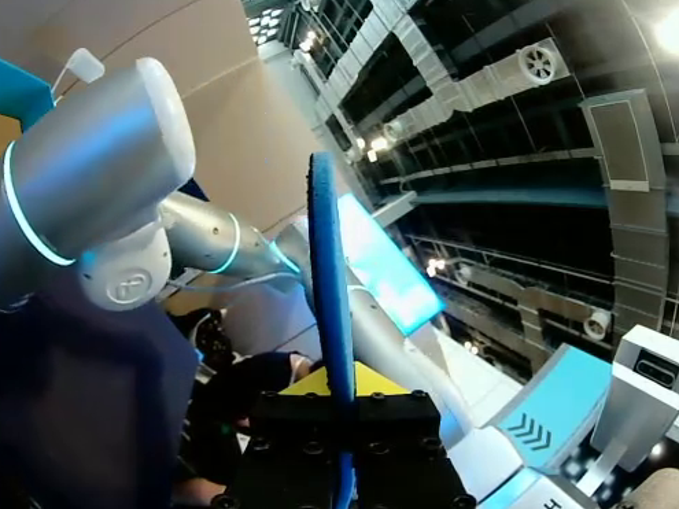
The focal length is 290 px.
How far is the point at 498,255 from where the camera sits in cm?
666.4

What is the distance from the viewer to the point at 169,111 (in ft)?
0.395

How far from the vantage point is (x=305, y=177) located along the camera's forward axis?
2194 millimetres

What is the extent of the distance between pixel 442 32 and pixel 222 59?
4770 mm

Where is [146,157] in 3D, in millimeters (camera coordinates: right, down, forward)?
(-103, -51, 123)

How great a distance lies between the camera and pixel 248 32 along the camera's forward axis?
182.9 cm

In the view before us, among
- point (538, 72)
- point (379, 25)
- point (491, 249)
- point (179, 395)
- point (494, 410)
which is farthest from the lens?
point (491, 249)

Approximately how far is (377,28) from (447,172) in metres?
4.072

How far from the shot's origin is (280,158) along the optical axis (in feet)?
7.080

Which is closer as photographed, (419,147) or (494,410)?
(494,410)

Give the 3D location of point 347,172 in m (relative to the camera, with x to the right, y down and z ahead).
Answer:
(0.272, -2.828, 9.712)

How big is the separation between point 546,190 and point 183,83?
580.0cm

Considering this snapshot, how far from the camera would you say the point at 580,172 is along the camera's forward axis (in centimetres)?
378.7

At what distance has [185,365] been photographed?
0.771 meters

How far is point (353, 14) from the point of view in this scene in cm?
526.5

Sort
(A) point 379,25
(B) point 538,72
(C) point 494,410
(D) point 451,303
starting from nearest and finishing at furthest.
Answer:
(C) point 494,410, (B) point 538,72, (A) point 379,25, (D) point 451,303

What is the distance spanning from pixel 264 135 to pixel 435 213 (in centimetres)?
702.8

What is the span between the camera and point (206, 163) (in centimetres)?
206.2

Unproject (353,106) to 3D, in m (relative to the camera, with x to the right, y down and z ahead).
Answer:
(0.393, -4.564, 8.127)

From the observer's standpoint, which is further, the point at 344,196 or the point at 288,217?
the point at 288,217

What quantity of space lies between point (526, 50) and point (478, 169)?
11.434 feet

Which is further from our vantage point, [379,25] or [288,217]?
[379,25]

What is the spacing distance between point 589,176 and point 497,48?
283.9 centimetres
